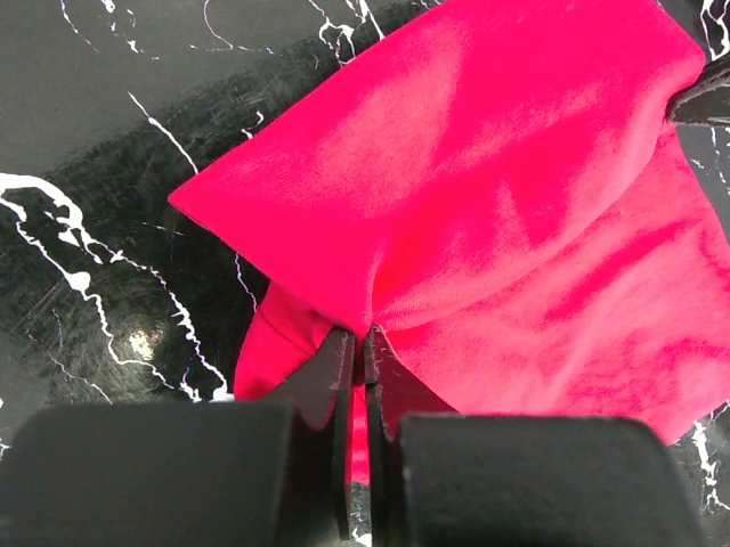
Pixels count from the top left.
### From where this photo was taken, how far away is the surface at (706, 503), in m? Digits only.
0.319

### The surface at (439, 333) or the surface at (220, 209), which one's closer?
surface at (220, 209)

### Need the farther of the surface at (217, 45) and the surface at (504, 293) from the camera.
surface at (504, 293)

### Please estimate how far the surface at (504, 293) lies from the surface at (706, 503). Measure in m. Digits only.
0.272

